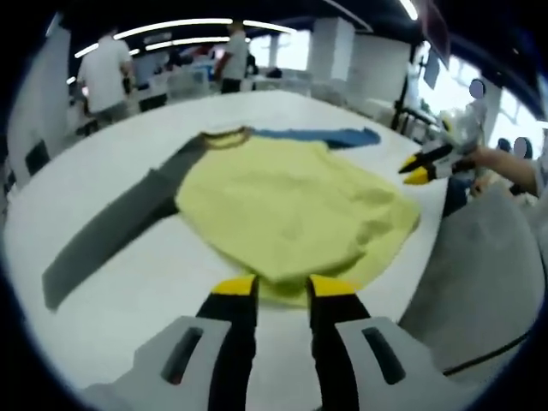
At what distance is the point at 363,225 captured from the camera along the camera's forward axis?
214mm

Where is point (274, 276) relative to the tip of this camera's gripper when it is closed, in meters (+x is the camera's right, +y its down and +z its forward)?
(-0.003, 0.013, 0.021)

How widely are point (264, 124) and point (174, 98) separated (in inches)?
63.39

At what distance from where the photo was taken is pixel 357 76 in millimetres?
3704

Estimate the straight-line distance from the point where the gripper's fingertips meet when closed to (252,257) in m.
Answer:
0.048

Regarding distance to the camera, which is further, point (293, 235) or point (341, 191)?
point (341, 191)

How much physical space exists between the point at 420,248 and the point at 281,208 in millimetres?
222

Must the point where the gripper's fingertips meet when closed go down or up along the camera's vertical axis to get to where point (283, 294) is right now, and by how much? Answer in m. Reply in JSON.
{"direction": "down", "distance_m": 0.034}

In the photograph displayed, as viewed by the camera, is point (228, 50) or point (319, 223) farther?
point (228, 50)

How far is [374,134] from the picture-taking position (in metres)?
0.546

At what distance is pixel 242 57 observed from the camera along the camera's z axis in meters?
1.505

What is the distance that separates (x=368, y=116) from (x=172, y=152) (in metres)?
4.986

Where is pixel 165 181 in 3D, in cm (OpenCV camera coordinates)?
(-19.1, -3.2, 25.8)

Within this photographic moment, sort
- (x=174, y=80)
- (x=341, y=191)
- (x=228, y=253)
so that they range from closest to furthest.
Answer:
1. (x=228, y=253)
2. (x=341, y=191)
3. (x=174, y=80)

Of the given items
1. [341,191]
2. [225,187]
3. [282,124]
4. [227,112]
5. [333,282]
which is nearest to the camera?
[333,282]

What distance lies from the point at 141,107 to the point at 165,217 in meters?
2.226

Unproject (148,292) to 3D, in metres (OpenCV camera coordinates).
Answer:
(-0.137, 0.094, 0.134)

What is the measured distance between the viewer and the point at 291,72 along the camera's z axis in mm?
2292

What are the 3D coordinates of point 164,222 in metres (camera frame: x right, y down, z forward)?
(-0.155, 0.028, 0.207)

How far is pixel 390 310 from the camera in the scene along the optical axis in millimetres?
145

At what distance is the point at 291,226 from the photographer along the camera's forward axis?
0.207m

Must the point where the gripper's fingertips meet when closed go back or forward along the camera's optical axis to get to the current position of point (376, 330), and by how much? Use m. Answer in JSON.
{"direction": "back", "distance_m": 0.072}

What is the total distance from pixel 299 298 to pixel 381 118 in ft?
8.029

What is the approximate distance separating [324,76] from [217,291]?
468.8 cm

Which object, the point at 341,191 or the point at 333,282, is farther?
the point at 341,191

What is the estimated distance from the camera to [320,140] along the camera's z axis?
43.4 cm

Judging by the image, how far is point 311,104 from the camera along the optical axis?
84.7cm
